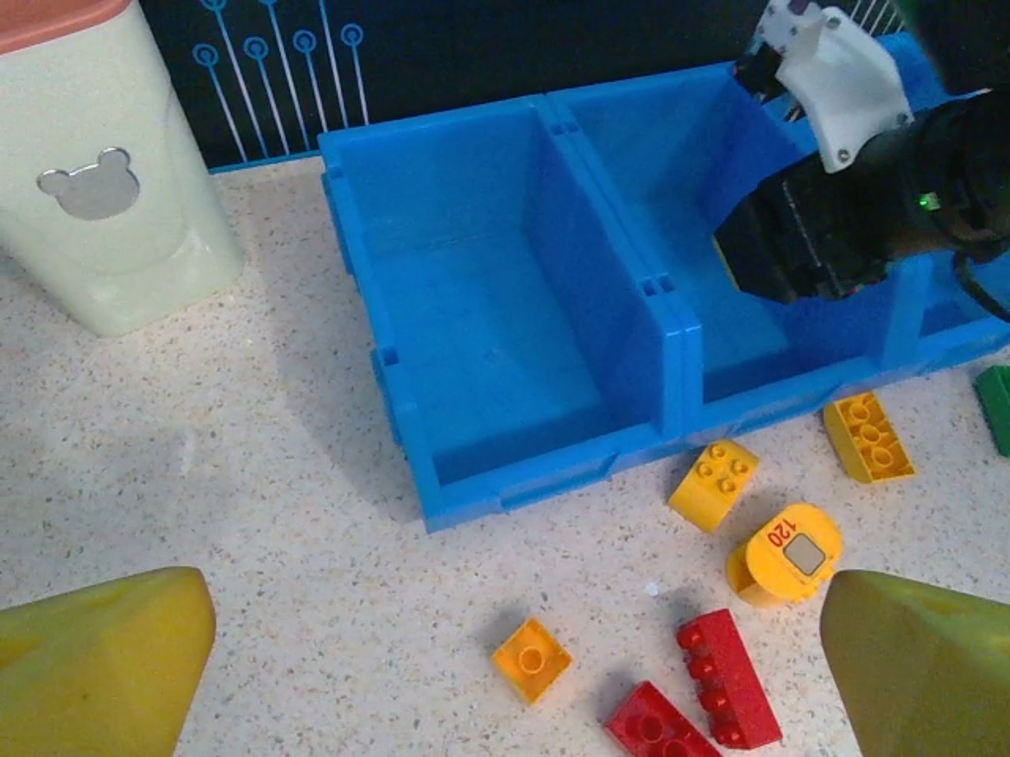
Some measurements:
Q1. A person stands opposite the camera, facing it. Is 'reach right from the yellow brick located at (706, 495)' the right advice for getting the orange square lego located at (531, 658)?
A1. yes

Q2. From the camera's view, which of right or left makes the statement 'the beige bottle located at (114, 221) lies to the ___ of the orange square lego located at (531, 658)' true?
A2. left

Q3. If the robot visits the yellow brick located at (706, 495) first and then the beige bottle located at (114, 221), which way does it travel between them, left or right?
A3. left

